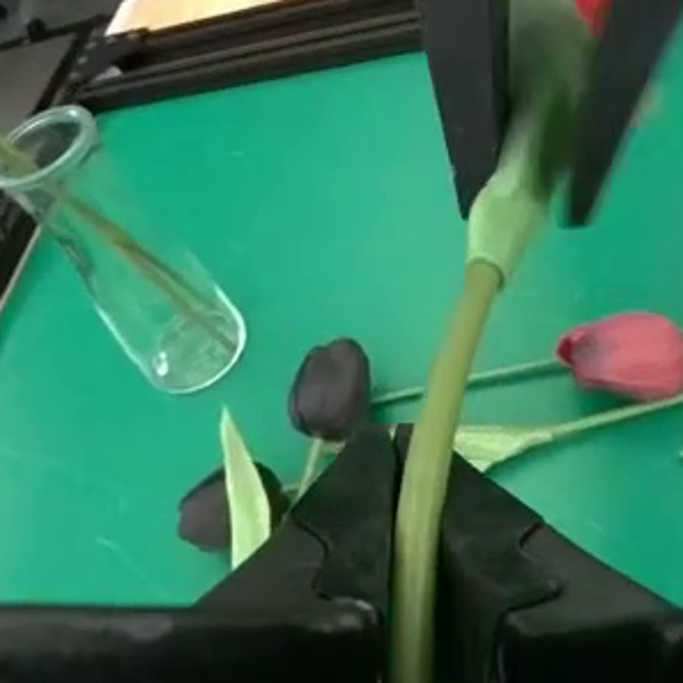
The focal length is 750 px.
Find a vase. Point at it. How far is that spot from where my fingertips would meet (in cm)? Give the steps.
Where the fingertips would meet: at (393, 459), depth ≈ 11.0 cm
Vase: at (171, 318), depth ≈ 35.7 cm
Forward = object depth - fingertip depth = 35.7 - 11.0 = 24.7 cm
Right of the fingertips ≈ -8.3 cm
Down from the fingertips ≈ -2.4 cm
Total distance = √(forward² + right² + down²) = √(24.7² + (-8.3)² + (-2.4)²) = 26.2 cm
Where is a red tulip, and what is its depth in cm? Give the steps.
Position in the image: (626, 352)
Edges: (623, 313), (623, 394)
Size in the image = 394 - 313 = 81 px
True size ≈ 3.1 cm
Distance from the camera = focal length × true size / size in the image = 750 × 3.1 / 81 = 28.7 cm
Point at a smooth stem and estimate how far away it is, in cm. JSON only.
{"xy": [433, 444], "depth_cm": 8.7}
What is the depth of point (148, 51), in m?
0.586
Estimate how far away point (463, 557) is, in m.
0.070
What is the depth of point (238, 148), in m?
0.490
